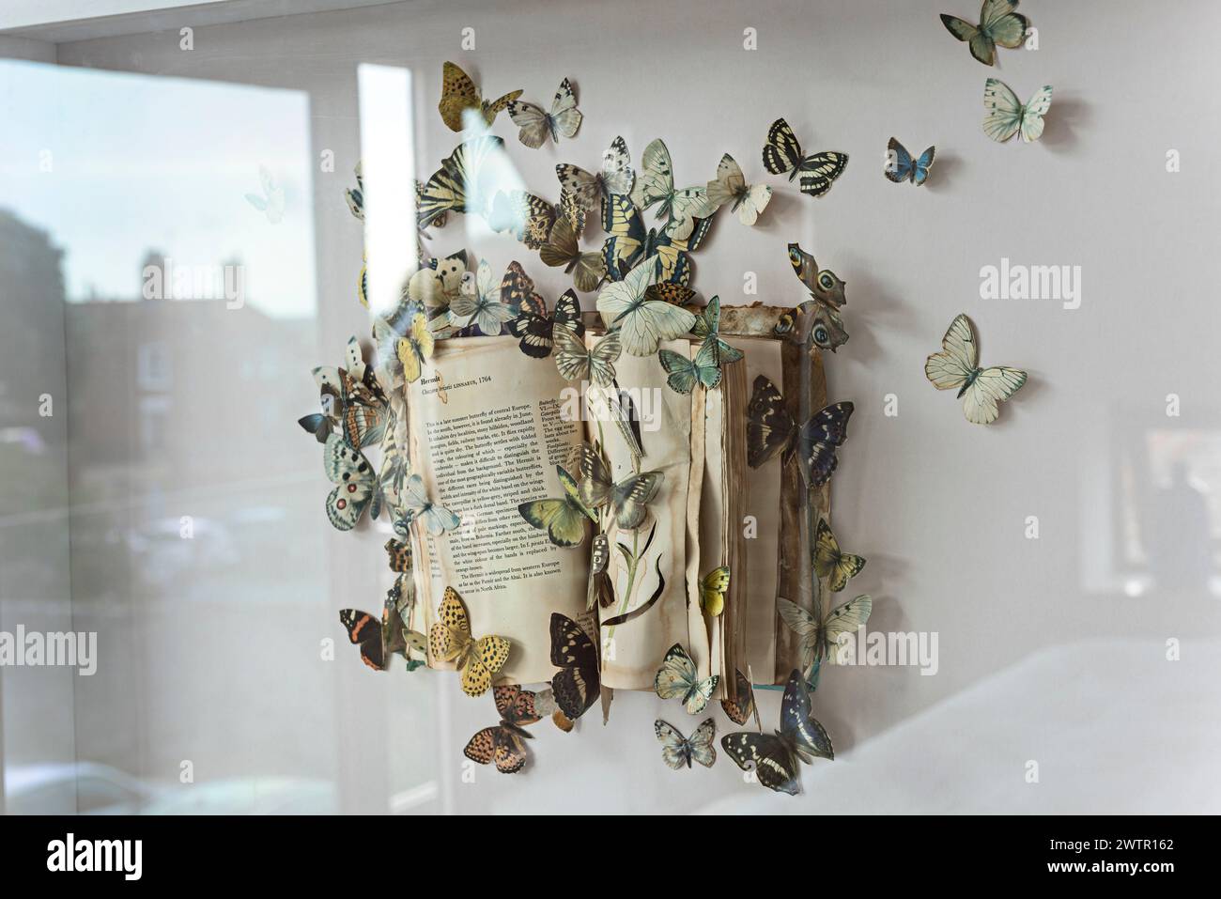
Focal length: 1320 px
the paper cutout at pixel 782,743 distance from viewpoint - 77 cm
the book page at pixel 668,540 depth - 75 cm
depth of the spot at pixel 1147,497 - 73 cm
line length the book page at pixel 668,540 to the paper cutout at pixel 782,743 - 14 cm
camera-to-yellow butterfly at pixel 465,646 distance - 79 cm
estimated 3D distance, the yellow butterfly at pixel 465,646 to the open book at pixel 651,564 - 13 cm
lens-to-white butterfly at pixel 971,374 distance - 74 cm
